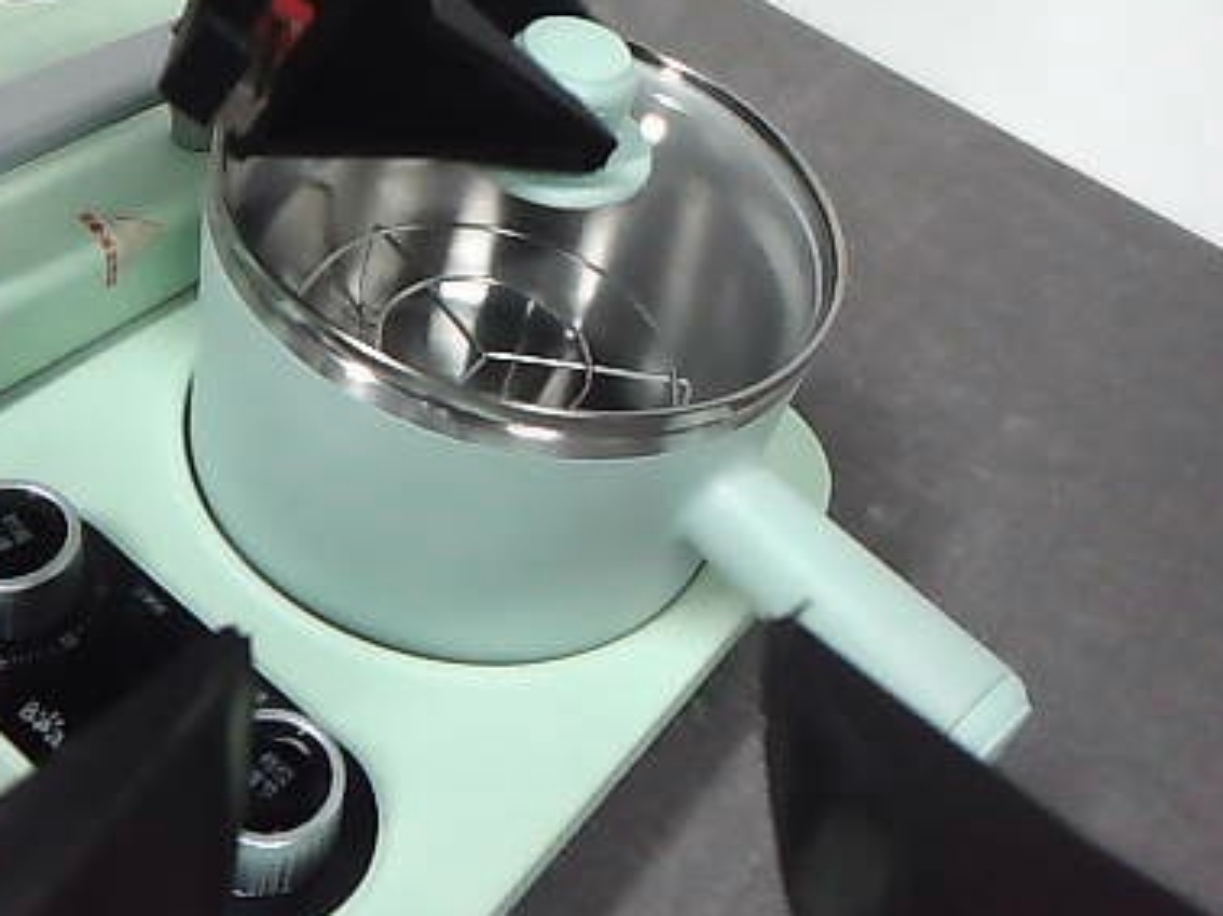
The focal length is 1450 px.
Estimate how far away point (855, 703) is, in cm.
10.4
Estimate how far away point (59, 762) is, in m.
0.10
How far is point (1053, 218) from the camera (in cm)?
67.1
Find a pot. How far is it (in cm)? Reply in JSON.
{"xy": [554, 480], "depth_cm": 32.0}
